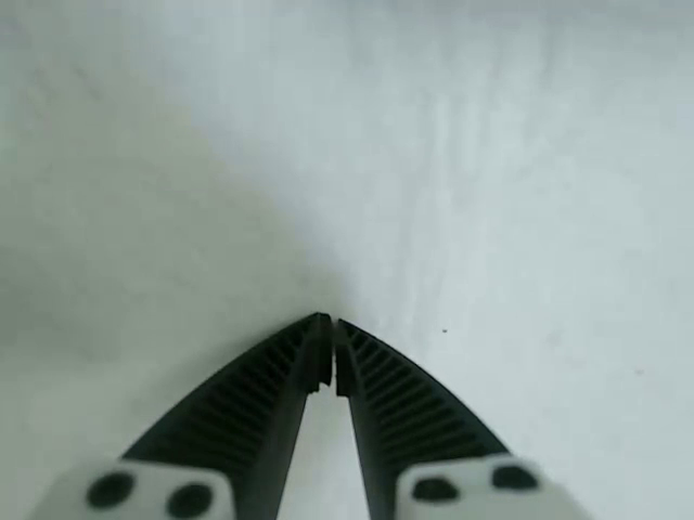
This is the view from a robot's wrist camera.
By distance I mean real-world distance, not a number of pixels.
direct distance the point at [680, 70]–the point at [249, 192]	4.2 inches
line length the point at [275, 356] to the point at [634, 184]	3.9 inches
distance the point at [505, 309] to the point at [306, 114]	2.9 inches
